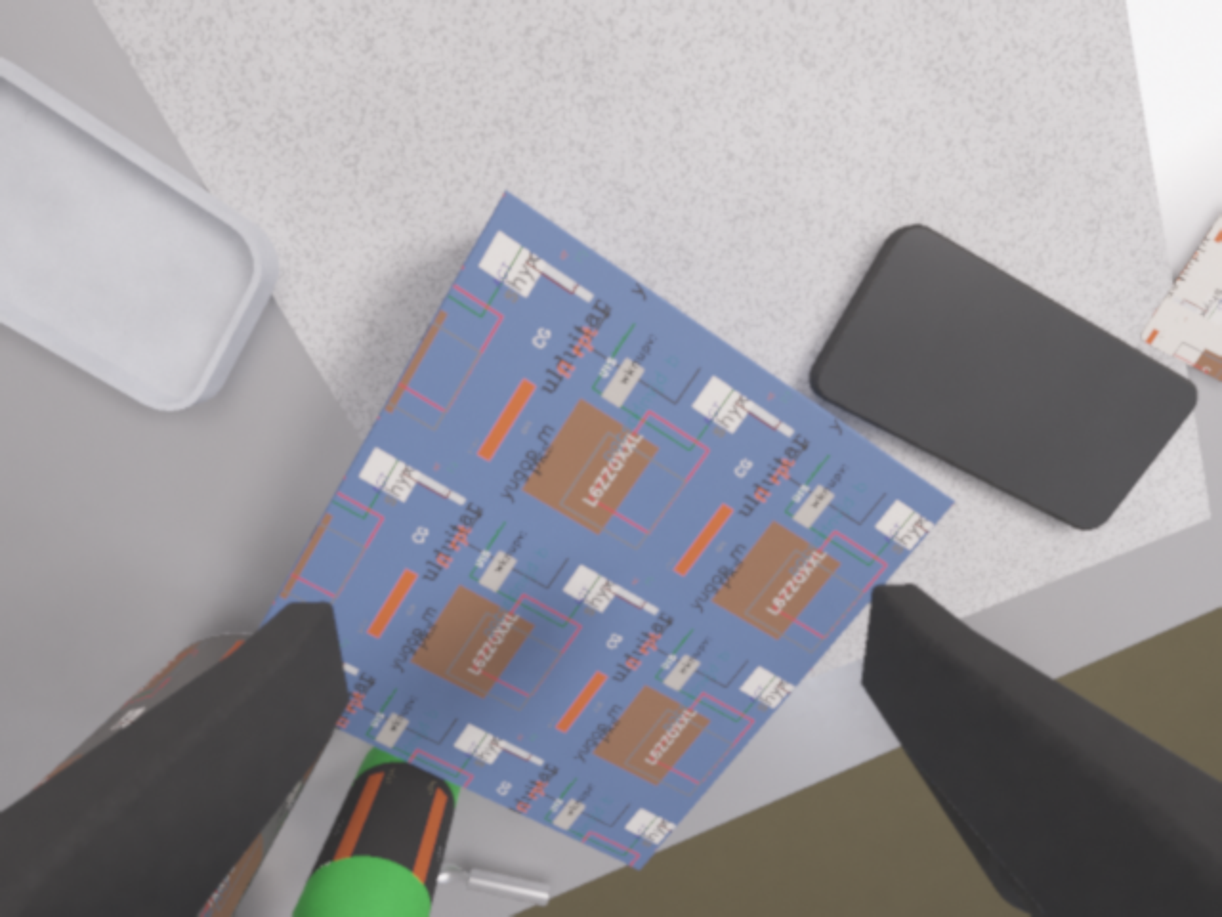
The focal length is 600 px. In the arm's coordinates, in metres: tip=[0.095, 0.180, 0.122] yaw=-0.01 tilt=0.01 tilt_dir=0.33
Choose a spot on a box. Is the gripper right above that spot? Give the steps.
Box: at (592, 545)
Where the gripper would land: (599, 510)
Offset right in the image ≈ -0.003 m
Offset up in the image ≈ -0.012 m
Image right, in the arm's axes = (cos(yaw), sin(yaw)) = (cos(-0.01), sin(-0.01)) = (1.000, -0.010)
Image up, in the arm's axes = (-sin(yaw), cos(yaw)) = (0.010, 1.000)
Move = offset right × image right + offset up × image up = -0.003 × (1.000, -0.010) + (-0.012) × (0.010, 1.000) = (-0.003, -0.012) m
Goal = tip + move = (0.095, 0.180) + (-0.003, -0.012) = (0.092, 0.168) m
Distance to move = √((-0.003)² + (-0.012)²) = 0.012 m
Lined up (within 0.02 m)? 0.012 < 0.02, so yes
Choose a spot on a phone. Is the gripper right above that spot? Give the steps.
Phone: at (999, 379)
Where the gripper would land: (599, 510)
Offset right in the image ≈ 0.151 m
Offset up in the image ≈ 0.029 m
Image right, in the arm's axes = (cos(yaw), sin(yaw)) = (cos(-0.01), sin(-0.01)) = (1.000, -0.010)
Image up, in the arm's axes = (-sin(yaw), cos(yaw)) = (0.010, 1.000)
Move = offset right × image right + offset up × image up = 0.151 × (1.000, -0.010) + 0.029 × (0.010, 1.000) = (0.151, 0.027) m
Goal = tip + move = (0.095, 0.180) + (0.151, 0.027) = (0.246, 0.207) m
Distance to move = √(0.151² + 0.027²) = 0.153 m
Lined up (within 0.02 m)? 0.153 ≥ 0.02, so no
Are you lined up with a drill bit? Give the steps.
Drill bit: at (495, 883)
Where the gripper would land: (599, 510)
Offset right in the image ≈ -0.055 m
Offset up in the image ≈ -0.213 m
Image right, in the arm's axes = (cos(yaw), sin(yaw)) = (cos(-0.01), sin(-0.01)) = (1.000, -0.010)
Image up, in the arm's axes = (-sin(yaw), cos(yaw)) = (0.010, 1.000)
Move = offset right × image right + offset up × image up = -0.055 × (1.000, -0.010) + (-0.213) × (0.010, 1.000) = (-0.057, -0.212) m
Goal = tip + move = (0.095, 0.180) + (-0.057, -0.212) = (0.038, -0.032) m
Distance to move = √((-0.057)² + (-0.212)²) = 0.220 m
Lined up (within 0.02 m)? 0.220 ≥ 0.02, so no
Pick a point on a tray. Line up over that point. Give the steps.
Tray: at (121, 253)
Where the gripper would land: (599, 510)
Offset right in the image ≈ -0.161 m
Offset up in the image ≈ 0.079 m
Image right, in the arm's axes = (cos(yaw), sin(yaw)) = (cos(-0.01), sin(-0.01)) = (1.000, -0.010)
Image up, in the arm's axes = (-sin(yaw), cos(yaw)) = (0.010, 1.000)
Move = offset right × image right + offset up × image up = -0.161 × (1.000, -0.010) + 0.079 × (0.010, 1.000) = (-0.160, 0.081) m
Goal = tip + move = (0.095, 0.180) + (-0.160, 0.081) = (-0.065, 0.261) m
Distance to move = √((-0.160)² + 0.081²) = 0.179 m
Already lined up (within 0.02 m)? 0.179 ≥ 0.02, so no
